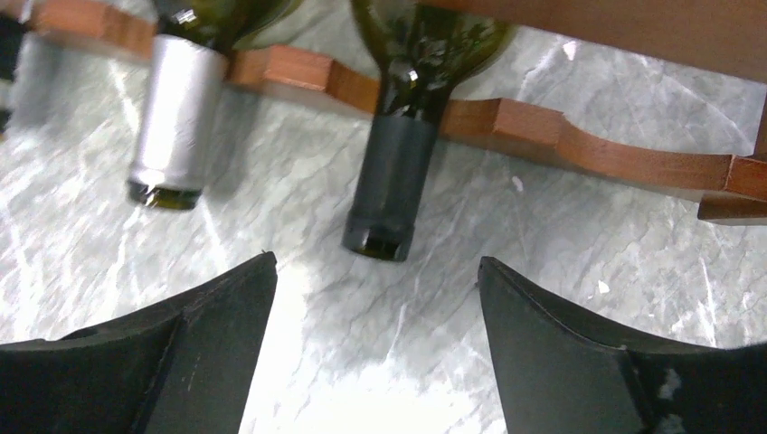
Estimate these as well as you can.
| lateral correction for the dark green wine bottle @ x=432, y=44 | Right. |
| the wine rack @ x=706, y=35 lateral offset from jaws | Right: 6 cm. |
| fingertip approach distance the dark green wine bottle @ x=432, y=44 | 6 cm. |
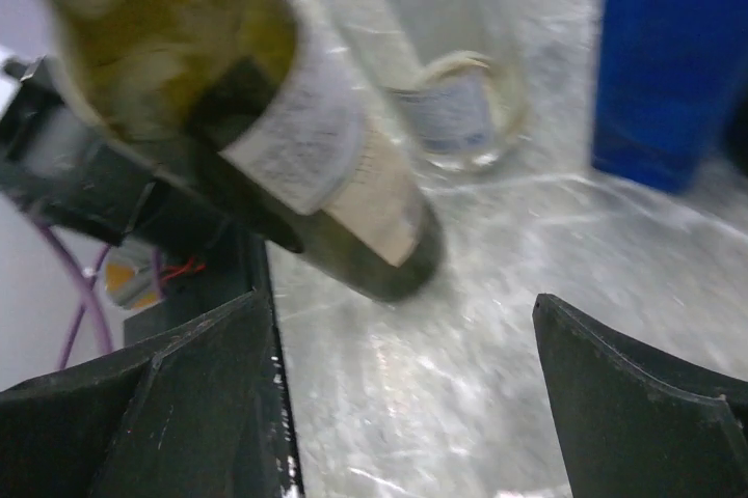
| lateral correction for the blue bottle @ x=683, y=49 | Right. |
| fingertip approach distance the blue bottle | 9 cm. |
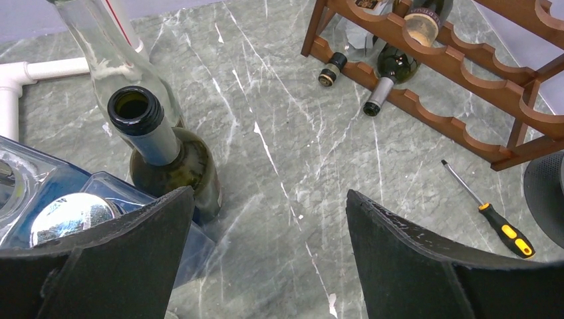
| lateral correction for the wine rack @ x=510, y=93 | Right. |
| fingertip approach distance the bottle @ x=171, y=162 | 6 cm. |
